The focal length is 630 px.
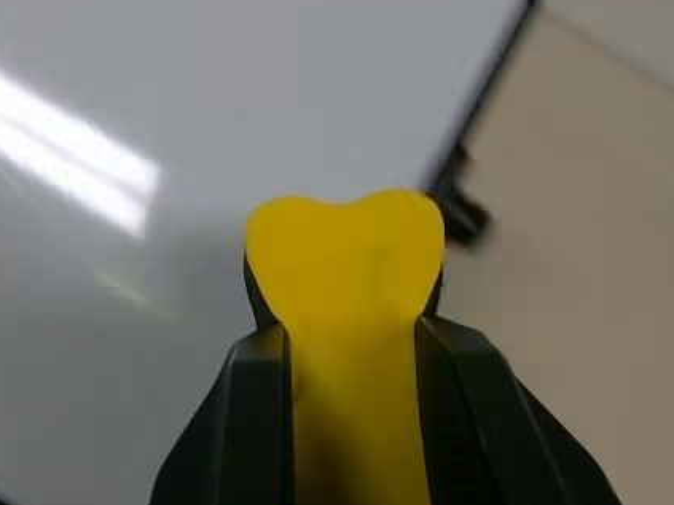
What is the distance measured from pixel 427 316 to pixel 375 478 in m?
0.027

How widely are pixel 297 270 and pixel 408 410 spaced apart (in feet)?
0.097

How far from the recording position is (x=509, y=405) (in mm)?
73

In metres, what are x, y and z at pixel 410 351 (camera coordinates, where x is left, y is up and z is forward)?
(-0.012, -0.016, 0.102)

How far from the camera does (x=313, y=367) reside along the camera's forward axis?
9.9 centimetres

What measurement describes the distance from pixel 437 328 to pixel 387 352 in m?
0.011

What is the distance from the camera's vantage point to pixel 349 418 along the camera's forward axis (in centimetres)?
9.7

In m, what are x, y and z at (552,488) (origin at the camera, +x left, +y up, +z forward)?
(-0.022, -0.024, 0.065)

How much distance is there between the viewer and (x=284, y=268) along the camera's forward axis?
107 mm

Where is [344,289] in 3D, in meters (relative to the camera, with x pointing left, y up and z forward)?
(-0.001, -0.006, 0.107)

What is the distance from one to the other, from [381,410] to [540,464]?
0.112 ft

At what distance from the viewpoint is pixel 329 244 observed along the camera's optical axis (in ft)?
0.362

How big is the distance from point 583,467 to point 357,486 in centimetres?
3.7

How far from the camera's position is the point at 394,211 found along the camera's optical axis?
0.115m

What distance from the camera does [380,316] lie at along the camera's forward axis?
4.12 inches

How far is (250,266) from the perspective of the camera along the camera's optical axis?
0.350 feet

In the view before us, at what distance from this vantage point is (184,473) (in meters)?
0.065
